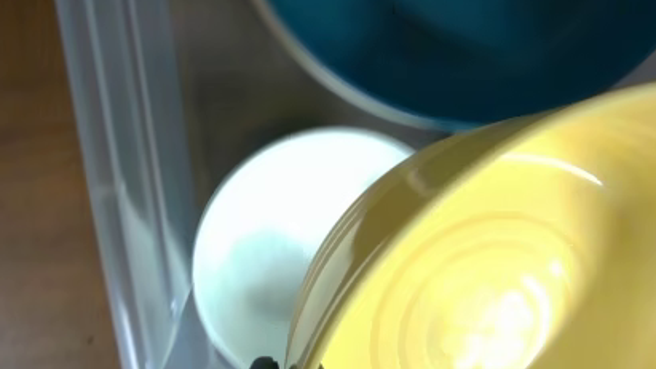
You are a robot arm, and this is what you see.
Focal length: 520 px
How far back from the lens is the spot at <364, 82> (m)? No need to be exact. Format: JSON

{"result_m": 0.22}

For this image, determine the depth of the spot at <96, 11>. Report lengths in m. No need to be exact. Format: JSON

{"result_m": 0.24}

Hey, which is nearer the camera, the spot at <535, 226> or the spot at <345, 111>? Format: JSON

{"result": "spot at <535, 226>"}

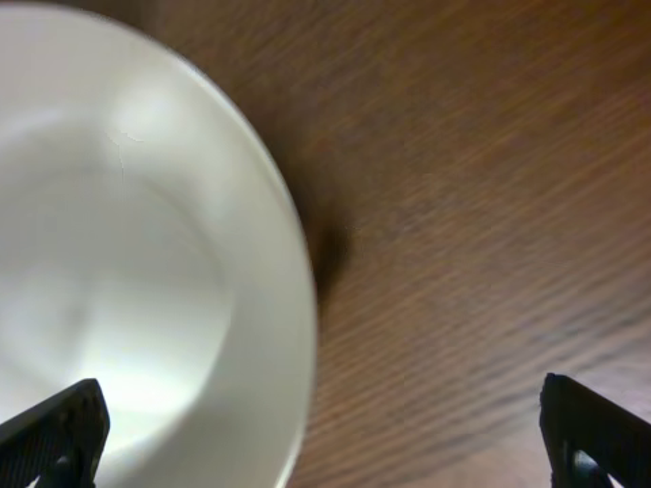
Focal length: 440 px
How far back from the lens is the spot at <233, 422> (m)? No need to be exact. Format: JSON

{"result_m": 0.16}

For this image, determine the depth of the spot at <58, 77>. Report lengths in m. No need to be exact. Format: JSON

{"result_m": 0.16}

Hey, which is nearer the camera, the spot at <120, 64> or the spot at <30, 136>? Format: JSON

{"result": "spot at <120, 64>"}

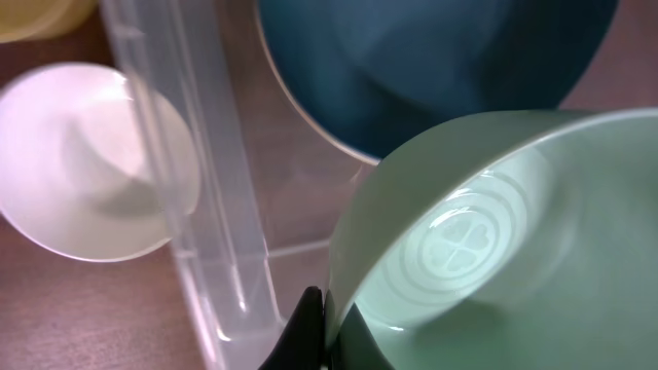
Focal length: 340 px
How far back from the lens is the spot at <185, 70> (m)? No need to be exact. Format: JSON

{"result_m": 0.24}

For this image, determine the depth of the spot at <599, 41>. Report lengths in m. No need to be exact. Format: JSON

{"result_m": 0.19}

Hey, which is nearer the camera, the spot at <377, 98> or the spot at <287, 73>? Format: JSON

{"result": "spot at <287, 73>"}

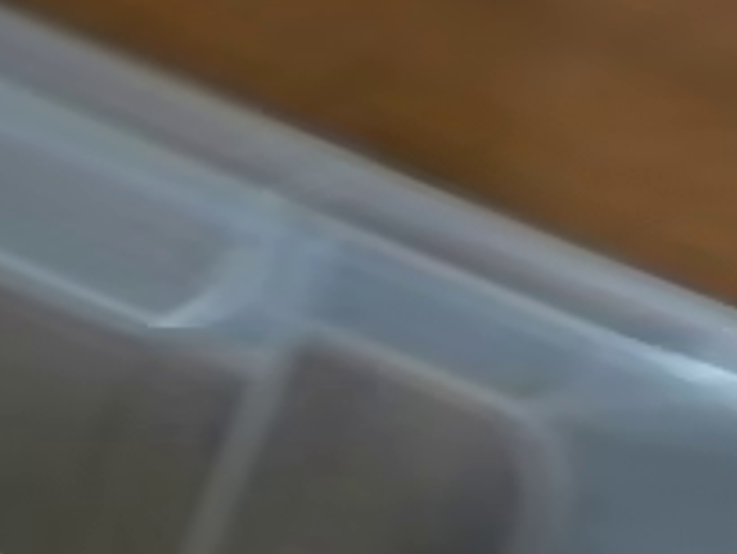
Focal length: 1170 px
How far back from the lens is the spot at <426, 192> (m)? No need to be exact. Format: JSON

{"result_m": 0.27}

For this image, determine the depth of the spot at <159, 548>. Report lengths in m. No need to be exact. Format: JSON

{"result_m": 0.26}

